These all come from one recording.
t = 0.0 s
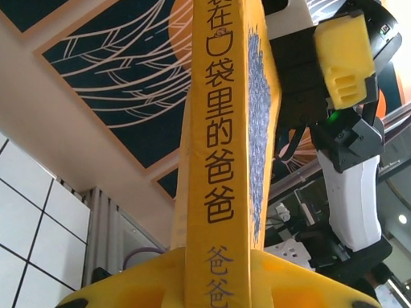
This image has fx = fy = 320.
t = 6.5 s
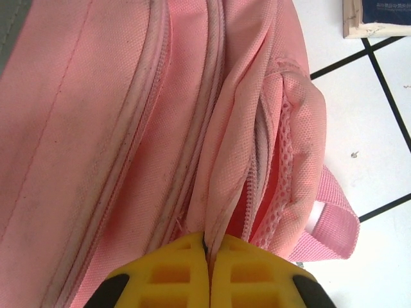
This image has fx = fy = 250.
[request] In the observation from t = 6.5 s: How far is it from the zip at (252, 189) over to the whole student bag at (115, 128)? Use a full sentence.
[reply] The vector from the zip at (252, 189) to the whole student bag at (115, 128) has a length of 2.2 inches.
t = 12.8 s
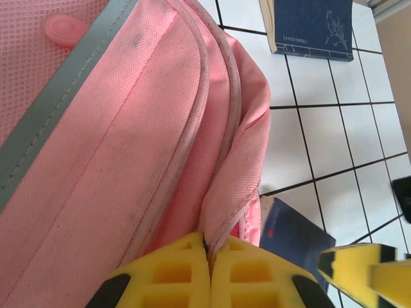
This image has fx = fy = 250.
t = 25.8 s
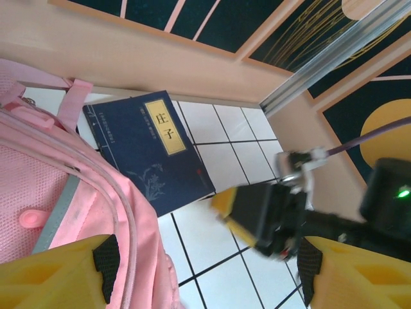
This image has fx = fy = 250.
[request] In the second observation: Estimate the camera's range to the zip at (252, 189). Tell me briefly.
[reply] The scene depth at the zip at (252, 189) is 3.6 inches.
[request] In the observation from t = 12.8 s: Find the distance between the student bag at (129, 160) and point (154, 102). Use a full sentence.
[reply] The actual distance between the student bag at (129, 160) and point (154, 102) is close to 1.3 inches.
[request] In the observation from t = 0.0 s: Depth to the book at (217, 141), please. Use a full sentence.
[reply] The book at (217, 141) lies at roughly 2.9 inches from the camera.
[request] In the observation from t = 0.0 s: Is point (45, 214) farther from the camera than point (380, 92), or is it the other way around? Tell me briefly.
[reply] For point (45, 214) versus point (380, 92), the deeper object is point (380, 92).
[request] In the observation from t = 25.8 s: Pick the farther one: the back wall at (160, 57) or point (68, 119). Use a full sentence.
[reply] Of the back wall at (160, 57) and point (68, 119), the more distant from the viewpoint is the back wall at (160, 57).
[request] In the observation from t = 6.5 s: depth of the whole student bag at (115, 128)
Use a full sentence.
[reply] Seen from the camera, the whole student bag at (115, 128) lies at a depth of 3.8 inches.
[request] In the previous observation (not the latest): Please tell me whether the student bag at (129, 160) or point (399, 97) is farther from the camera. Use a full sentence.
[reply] Of the two, the student bag at (129, 160) and point (399, 97), the farther is point (399, 97).
